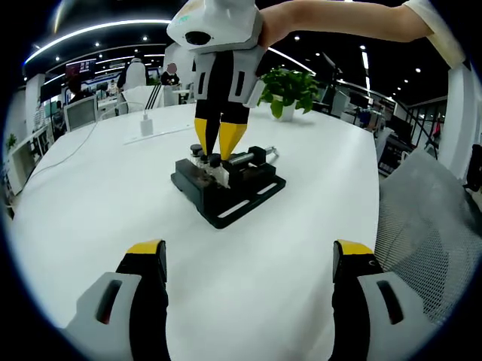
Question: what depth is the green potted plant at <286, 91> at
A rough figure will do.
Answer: 0.67 metres

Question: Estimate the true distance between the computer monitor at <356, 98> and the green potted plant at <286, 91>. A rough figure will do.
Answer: 4.73 metres

